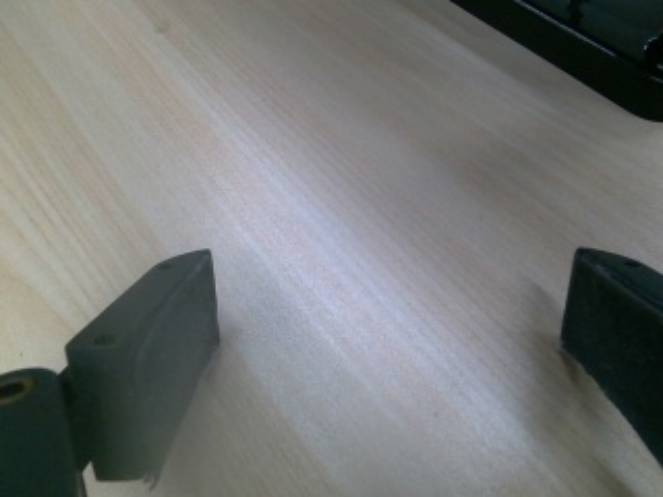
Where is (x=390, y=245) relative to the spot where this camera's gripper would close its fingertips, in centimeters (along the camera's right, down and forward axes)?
(0.2, -0.7, 0.2)

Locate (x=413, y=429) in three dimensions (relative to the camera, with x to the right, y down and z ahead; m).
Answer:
(0.017, 0.038, 0.093)

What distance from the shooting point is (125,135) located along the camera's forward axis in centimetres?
13.6

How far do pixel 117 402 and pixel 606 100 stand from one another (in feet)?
0.490

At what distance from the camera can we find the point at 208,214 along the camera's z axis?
0.121 m

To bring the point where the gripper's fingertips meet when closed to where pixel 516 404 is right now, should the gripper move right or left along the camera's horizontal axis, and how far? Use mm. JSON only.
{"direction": "right", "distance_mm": 26}

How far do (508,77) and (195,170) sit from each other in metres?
0.100

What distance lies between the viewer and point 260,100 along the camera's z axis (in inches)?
5.54

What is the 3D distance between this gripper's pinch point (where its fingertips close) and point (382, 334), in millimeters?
16

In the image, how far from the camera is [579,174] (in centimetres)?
12.1

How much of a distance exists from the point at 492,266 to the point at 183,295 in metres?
0.072

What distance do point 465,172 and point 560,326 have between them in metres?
0.047

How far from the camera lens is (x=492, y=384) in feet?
0.315

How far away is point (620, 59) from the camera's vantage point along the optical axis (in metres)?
0.125

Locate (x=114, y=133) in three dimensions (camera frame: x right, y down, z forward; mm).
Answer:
(-65, -34, 137)

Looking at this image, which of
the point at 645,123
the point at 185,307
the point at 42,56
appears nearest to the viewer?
the point at 185,307

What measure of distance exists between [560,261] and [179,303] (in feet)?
0.290

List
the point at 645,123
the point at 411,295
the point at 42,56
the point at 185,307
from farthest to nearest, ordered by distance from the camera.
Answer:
the point at 42,56, the point at 645,123, the point at 411,295, the point at 185,307

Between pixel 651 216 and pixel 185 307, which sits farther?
pixel 651 216

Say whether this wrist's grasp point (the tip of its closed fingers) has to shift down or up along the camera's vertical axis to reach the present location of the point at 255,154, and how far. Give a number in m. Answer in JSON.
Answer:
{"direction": "up", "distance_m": 0.033}

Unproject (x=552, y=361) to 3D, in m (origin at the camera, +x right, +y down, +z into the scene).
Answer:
(0.049, 0.025, 0.097)

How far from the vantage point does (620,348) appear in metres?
0.071

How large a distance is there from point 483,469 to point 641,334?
4.1 centimetres

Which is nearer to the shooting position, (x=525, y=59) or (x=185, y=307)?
(x=185, y=307)

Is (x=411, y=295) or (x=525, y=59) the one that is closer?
(x=411, y=295)

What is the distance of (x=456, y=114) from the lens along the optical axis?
134mm

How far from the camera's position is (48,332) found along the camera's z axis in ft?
0.352
